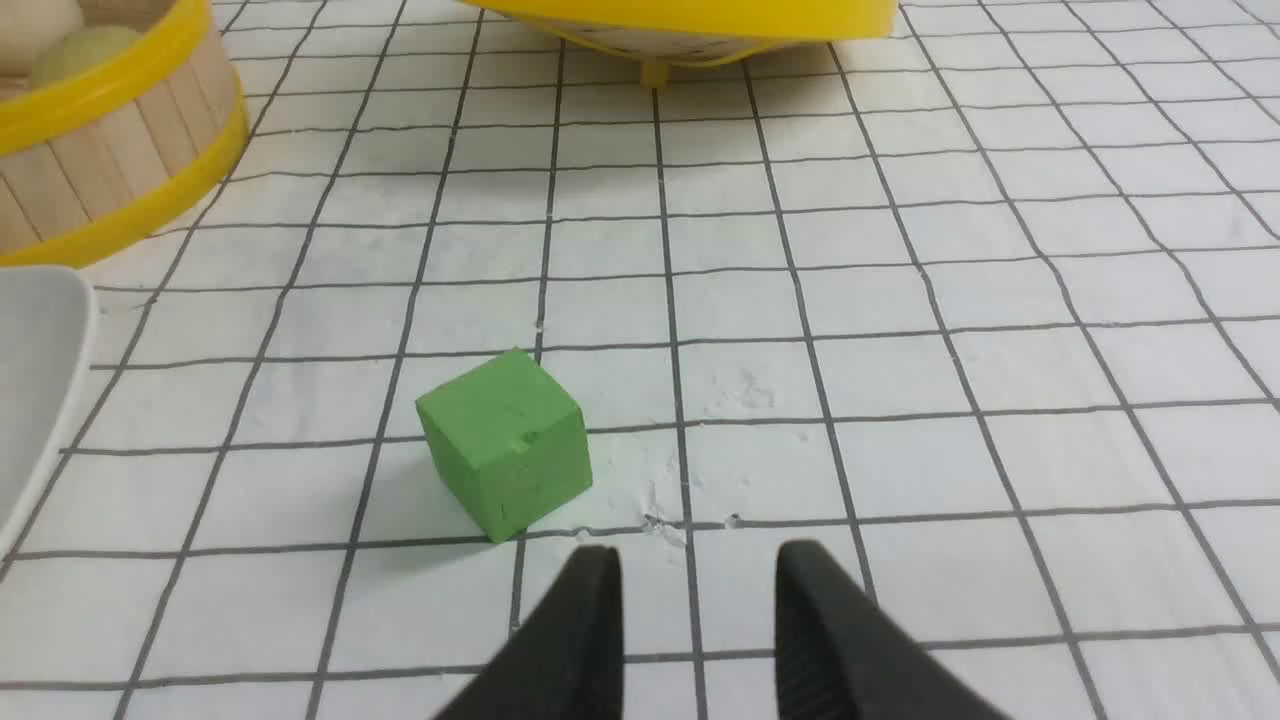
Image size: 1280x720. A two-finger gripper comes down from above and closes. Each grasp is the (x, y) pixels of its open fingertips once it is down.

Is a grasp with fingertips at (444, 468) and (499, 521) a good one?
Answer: No

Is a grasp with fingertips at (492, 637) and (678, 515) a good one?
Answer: No

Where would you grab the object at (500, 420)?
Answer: [[424, 517], [589, 420]]

